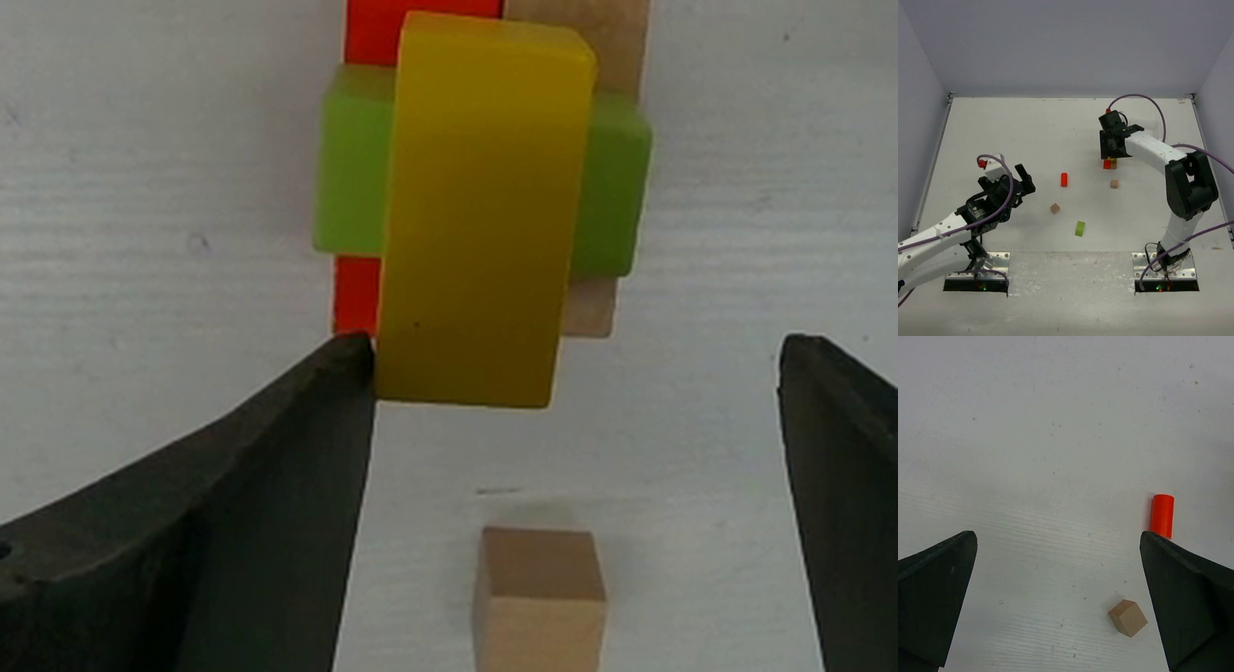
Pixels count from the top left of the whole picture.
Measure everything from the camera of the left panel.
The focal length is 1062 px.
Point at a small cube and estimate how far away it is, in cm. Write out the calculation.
Pixel: (541, 612)
Edge pixels: (474, 613), (605, 613)
Span in pixels = 605 − 474 = 131 px
True span ≈ 2.7 cm
Distance from the camera = focal length × true span ÷ span in pixels = 1062 × 2.7 ÷ 131 = 21.9 cm
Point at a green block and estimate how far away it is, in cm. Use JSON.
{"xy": [619, 195], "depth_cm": 16.6}
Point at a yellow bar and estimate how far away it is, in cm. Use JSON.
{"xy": [488, 208], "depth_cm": 13.8}
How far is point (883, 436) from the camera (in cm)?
10.2
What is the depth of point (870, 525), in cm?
10.2
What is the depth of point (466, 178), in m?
0.136
